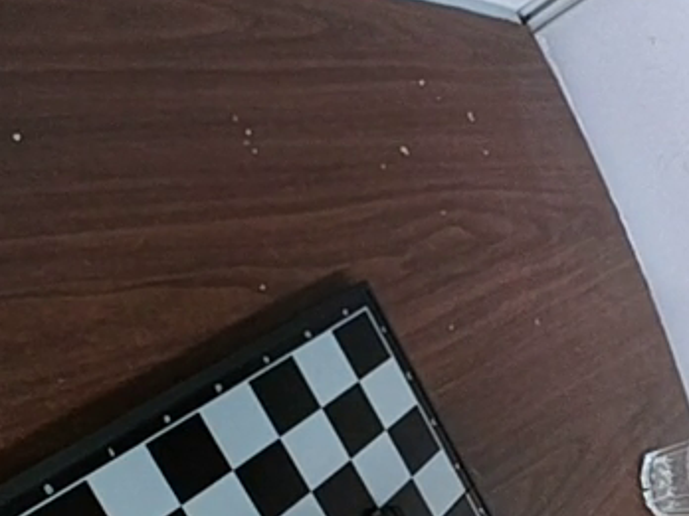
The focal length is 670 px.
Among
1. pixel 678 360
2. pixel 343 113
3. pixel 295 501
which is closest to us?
pixel 295 501

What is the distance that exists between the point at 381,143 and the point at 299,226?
114 mm

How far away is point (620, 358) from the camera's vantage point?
1.942ft

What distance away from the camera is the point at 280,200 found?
0.396m

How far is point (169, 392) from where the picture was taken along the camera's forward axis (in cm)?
28.9

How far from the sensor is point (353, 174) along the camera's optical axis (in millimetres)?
445

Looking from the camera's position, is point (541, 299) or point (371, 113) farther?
point (541, 299)

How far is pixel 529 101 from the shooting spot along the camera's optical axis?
65.9 cm

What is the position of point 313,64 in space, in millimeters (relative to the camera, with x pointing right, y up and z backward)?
(-21, 139, -464)

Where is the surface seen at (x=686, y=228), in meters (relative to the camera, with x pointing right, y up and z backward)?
(0.394, 0.039, -0.704)

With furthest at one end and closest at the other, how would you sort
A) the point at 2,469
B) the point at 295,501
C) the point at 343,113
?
the point at 343,113 > the point at 295,501 > the point at 2,469

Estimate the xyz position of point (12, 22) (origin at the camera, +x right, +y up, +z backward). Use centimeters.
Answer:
(-18.1, 13.3, -32.2)

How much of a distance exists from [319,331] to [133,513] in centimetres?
14.2

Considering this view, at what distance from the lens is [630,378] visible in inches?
23.36

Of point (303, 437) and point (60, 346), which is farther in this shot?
point (303, 437)

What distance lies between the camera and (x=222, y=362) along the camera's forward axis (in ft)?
1.022

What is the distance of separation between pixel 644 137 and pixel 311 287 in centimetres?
53.0

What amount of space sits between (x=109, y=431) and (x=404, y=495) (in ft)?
0.555

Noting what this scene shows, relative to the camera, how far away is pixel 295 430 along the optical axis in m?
0.322

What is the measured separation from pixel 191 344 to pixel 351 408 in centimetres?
9.2

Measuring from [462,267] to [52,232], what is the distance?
0.958 feet

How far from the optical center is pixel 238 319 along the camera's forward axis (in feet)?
1.137
